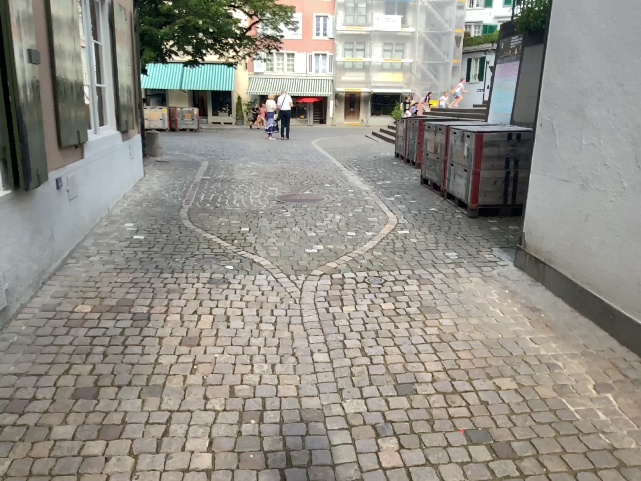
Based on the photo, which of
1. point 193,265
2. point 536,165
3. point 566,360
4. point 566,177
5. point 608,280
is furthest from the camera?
point 193,265

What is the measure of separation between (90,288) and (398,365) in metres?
2.20

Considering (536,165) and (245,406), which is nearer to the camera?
(245,406)

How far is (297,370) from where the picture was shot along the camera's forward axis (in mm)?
2766

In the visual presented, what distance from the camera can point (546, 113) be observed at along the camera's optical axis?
377cm

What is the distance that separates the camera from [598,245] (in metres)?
3.20

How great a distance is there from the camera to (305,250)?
15.3 ft

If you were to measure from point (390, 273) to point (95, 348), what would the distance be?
7.22ft

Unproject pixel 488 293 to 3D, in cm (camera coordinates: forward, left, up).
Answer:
(372, -122, -37)

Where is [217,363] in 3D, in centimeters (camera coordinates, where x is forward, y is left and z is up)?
(280, 51, -65)

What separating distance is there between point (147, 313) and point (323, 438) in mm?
1582

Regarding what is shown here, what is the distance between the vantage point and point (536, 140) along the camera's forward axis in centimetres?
391

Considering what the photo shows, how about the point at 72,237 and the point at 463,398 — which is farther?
the point at 72,237

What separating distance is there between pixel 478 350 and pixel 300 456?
4.23 feet

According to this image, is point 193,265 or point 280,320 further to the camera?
point 193,265

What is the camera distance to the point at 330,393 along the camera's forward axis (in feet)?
8.43

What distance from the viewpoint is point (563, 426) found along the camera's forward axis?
7.59 ft

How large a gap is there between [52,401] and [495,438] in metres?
1.95

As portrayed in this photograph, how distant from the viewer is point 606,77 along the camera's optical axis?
10.3 ft

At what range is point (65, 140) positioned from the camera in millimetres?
4301

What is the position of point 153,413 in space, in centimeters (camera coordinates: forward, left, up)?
(235, 72, -76)

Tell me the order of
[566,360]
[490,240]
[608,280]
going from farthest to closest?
[490,240] > [608,280] > [566,360]

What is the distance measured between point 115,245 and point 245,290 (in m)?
1.44
